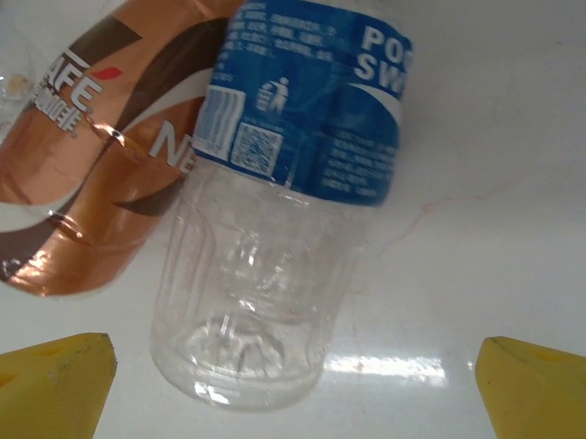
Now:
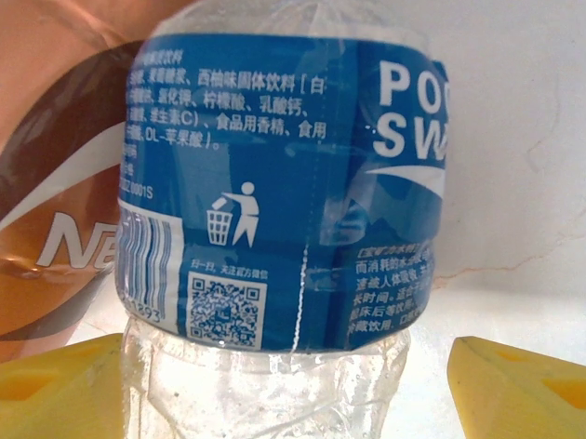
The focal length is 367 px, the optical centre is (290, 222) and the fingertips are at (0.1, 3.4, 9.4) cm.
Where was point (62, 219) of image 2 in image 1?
[168, 126]
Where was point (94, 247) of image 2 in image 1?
[181, 153]
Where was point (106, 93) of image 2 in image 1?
[201, 49]
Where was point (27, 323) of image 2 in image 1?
[136, 198]
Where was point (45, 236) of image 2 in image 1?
[156, 135]
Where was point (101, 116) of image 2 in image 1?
[198, 62]
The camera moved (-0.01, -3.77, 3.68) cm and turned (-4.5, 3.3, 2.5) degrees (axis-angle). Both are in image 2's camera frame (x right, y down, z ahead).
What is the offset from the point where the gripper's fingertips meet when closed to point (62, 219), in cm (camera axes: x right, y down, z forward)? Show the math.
Match in image 1: (168, 126)
Lens distortion: small
With the camera's turn undone = (168, 126) rotated by (4.5, -3.3, -2.5) degrees = (136, 98)
Disparity in y = 98 - 219 = -121 px
Pixels from centre = 98 - 222 = -124 px
Depth = (focal length × move down - pixels from centre × move ahead) / disparity = (367 × (-3.77) - (-124) × 3.68) / (-121) = (-1383.59 - (-456.32)) / (-121) = -927.27 / (-121) = 7.7 cm
Right of the camera = (x - centre x) × depth / focal length = (62 - 290) × 7.7 / 367 = -4.8 cm
Down from the camera = (y - centre y) × depth / focal length = (219 - 222) × 7.7 / 367 = -0.1 cm
From the fingertips = (right, down, depth) - fingertips = (-4.8, -0.1, 7.7) - (0.1, 3.4, 9.4) = (-4.9, -3.5, -1.7) cm
If I closed now, would that point be between the fingertips? no
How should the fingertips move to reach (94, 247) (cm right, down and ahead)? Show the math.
Match in image 1: (181, 153)
Lens distortion: small
With the camera's turn undone = (181, 153) rotated by (4.5, -3.3, -2.5) degrees = (152, 126)
Disparity in y = 126 - 247 = -121 px
Pixels from centre = 126 - 222 = -96 px
Depth = (focal length × move down - pixels from centre × move ahead) / disparity = (367 × (-3.77) - (-96) × 3.68) / (-121) = (-1383.59 - (-353.28)) / (-121) = -1030.31 / (-121) = 8.5 cm
Right of the camera = (x - centre x) × depth / focal length = (94 - 290) × 8.5 / 367 = -4.5 cm
Down from the camera = (y - centre y) × depth / focal length = (247 - 222) × 8.5 / 367 = 0.6 cm
From the fingertips = (right, down, depth) - fingertips = (-4.5, 0.6, 8.5) - (0.1, 3.4, 9.4) = (-4.6, -2.8, -0.9) cm
If I closed now, would that point be between the fingertips? no
